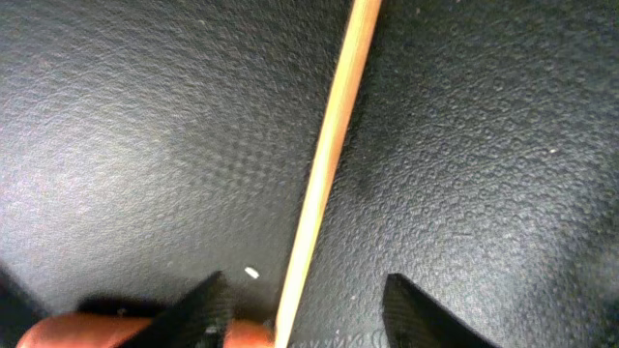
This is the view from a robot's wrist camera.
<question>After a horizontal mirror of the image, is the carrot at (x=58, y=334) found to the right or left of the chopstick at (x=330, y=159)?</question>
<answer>Right.</answer>
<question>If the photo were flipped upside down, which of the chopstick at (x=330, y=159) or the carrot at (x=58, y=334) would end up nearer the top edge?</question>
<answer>The carrot.</answer>
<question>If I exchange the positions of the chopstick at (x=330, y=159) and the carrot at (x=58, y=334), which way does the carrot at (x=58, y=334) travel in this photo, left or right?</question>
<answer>Right.</answer>
